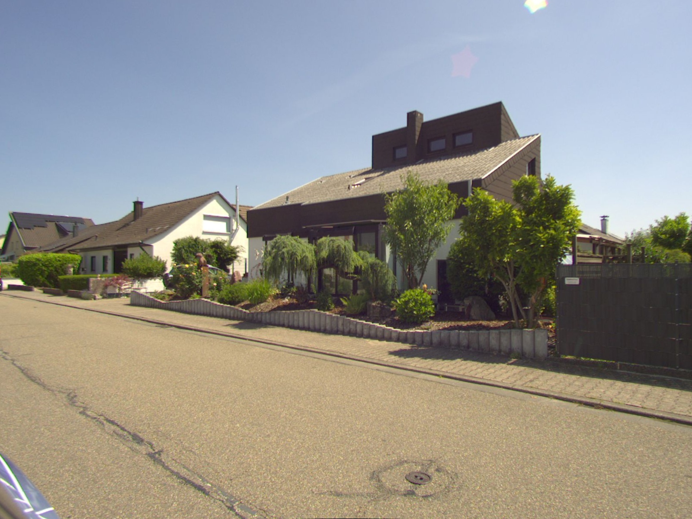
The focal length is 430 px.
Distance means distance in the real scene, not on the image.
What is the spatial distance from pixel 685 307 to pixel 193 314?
13.1 meters

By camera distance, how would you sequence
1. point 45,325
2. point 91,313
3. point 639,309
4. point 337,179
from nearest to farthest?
point 639,309 → point 45,325 → point 91,313 → point 337,179

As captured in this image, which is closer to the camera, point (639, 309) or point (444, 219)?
point (639, 309)

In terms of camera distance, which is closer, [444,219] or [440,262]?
[444,219]

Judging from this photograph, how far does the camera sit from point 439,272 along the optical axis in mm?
13738

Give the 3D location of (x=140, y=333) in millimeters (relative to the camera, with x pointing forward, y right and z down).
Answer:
(10509, -4956, 1733)

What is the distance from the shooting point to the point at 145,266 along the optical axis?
23.7 metres

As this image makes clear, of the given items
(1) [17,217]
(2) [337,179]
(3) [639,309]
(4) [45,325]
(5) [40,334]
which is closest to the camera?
(3) [639,309]

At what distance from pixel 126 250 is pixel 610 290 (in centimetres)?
3142

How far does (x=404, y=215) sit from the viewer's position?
34.5 ft

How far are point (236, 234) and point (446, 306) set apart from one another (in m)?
23.4

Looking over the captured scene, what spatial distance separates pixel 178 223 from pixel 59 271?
9.29 m

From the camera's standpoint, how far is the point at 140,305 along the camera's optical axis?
17401 millimetres

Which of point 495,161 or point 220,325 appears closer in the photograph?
point 220,325

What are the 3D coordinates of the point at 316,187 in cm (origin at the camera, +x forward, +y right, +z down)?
(2271, -152, -368)

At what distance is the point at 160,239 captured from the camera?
2852 cm

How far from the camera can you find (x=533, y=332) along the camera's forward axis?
6.98 m

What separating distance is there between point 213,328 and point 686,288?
9.71 m

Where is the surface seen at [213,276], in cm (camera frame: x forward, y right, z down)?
(1683, -514, 65)

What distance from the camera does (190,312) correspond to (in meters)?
14.7

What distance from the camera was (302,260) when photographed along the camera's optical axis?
11517 mm

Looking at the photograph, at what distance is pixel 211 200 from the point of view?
31.2 m

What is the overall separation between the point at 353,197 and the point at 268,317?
633 cm
